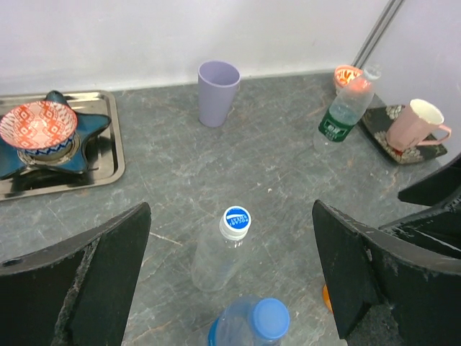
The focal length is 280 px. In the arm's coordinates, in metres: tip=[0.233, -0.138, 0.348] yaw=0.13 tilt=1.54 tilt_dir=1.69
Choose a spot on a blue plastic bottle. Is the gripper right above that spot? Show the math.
Blue plastic bottle: pixel (230, 335)
Spot straight below the gripper: (190, 324)
Offset right in the picture ≈ 0.034 m
Offset up in the picture ≈ -0.033 m
Picture right, in the arm's axes = (cos(yaw), sin(yaw)) = (cos(0.13), sin(0.13)) = (0.992, 0.130)
Picture up, in the arm's axes = (-sin(yaw), cos(yaw)) = (-0.130, 0.992)
Move = offset right × picture right + offset up × picture up = 0.034 × (0.992, 0.130) + (-0.033) × (-0.130, 0.992) = (0.038, -0.028) m
Goal = tip + move = (0.233, -0.138) + (0.038, -0.028) = (0.271, -0.166) m
Distance to move = √(0.038² + (-0.028)²) = 0.047 m
Lined up (within 0.02 m)? 0.047 ≥ 0.02, so no
